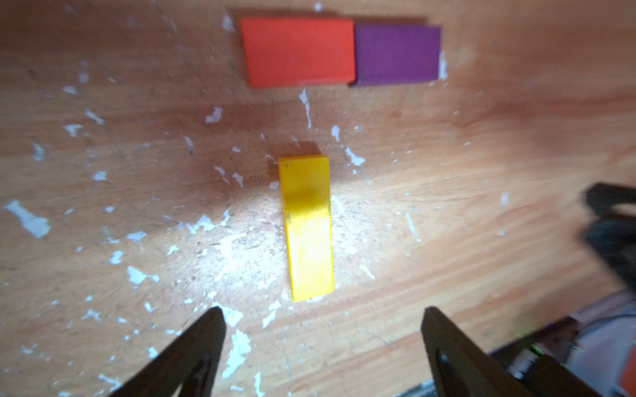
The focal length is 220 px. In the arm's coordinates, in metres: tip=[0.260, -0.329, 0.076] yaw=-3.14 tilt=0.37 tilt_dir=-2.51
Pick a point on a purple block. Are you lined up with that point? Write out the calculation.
Purple block: at (398, 55)
Where the gripper would land: (296, 255)
Offset right in the image ≈ 0.066 m
Offset up in the image ≈ 0.115 m
Image right, in the arm's axes = (cos(yaw), sin(yaw)) = (cos(-3.14), sin(-3.14)) = (-1.000, -0.002)
Image up, in the arm's axes = (-sin(yaw), cos(yaw)) = (0.002, -1.000)
Move = offset right * image right + offset up * image up = 0.066 * (-1.000, -0.002) + 0.115 * (0.002, -1.000) = (-0.066, -0.115) m
Target = tip + move = (0.260, -0.329) + (-0.066, -0.115) = (0.194, -0.444) m
Distance to move = sqrt((-0.066)^2 + (-0.115)^2) = 0.133 m
Lined up (within 0.02 m)? 0.133 >= 0.02, so no
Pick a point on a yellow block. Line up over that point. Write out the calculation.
Yellow block: at (307, 227)
Where the gripper would land: (296, 255)
Offset right in the image ≈ 0.008 m
Offset up in the image ≈ 0.018 m
Image right, in the arm's axes = (cos(yaw), sin(yaw)) = (cos(-3.14), sin(-3.14)) = (-1.000, -0.002)
Image up, in the arm's axes = (-sin(yaw), cos(yaw)) = (0.002, -1.000)
Move = offset right * image right + offset up * image up = 0.008 * (-1.000, -0.002) + 0.018 * (0.002, -1.000) = (-0.008, -0.018) m
Target = tip + move = (0.260, -0.329) + (-0.008, -0.018) = (0.252, -0.347) m
Distance to move = sqrt((-0.008)^2 + (-0.018)^2) = 0.01970 m
Lined up before moving (within 0.02 m)? 0.01970 < 0.02, so yes
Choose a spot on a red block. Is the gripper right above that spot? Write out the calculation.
Red block: at (297, 52)
Where the gripper would land: (296, 255)
Offset right in the image ≈ 0.004 m
Offset up in the image ≈ 0.111 m
Image right, in the arm's axes = (cos(yaw), sin(yaw)) = (cos(-3.14), sin(-3.14)) = (-1.000, -0.002)
Image up, in the arm's axes = (-sin(yaw), cos(yaw)) = (0.002, -1.000)
Move = offset right * image right + offset up * image up = 0.004 * (-1.000, -0.002) + 0.111 * (0.002, -1.000) = (-0.004, -0.111) m
Target = tip + move = (0.260, -0.329) + (-0.004, -0.111) = (0.256, -0.440) m
Distance to move = sqrt((-0.004)^2 + (-0.111)^2) = 0.111 m
Lined up (within 0.02 m)? 0.111 >= 0.02, so no
